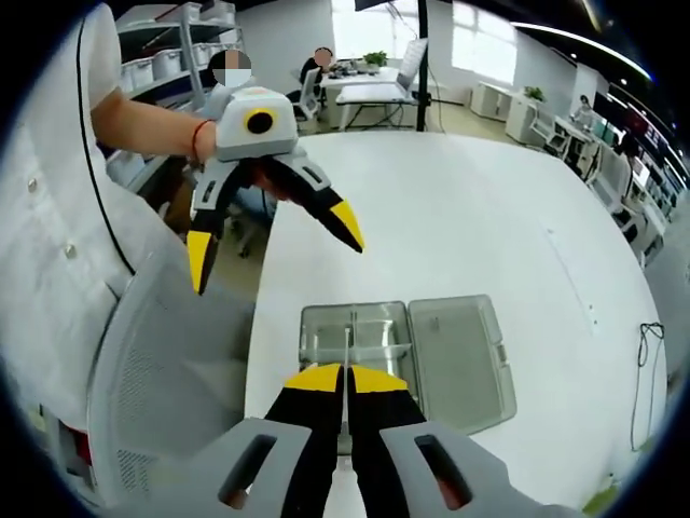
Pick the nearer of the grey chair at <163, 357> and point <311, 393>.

point <311, 393>

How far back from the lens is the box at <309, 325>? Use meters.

0.248

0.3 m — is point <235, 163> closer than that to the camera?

yes

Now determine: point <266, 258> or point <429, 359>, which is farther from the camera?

point <266, 258>

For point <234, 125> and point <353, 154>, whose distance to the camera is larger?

point <353, 154>

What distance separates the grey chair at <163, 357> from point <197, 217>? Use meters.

0.163

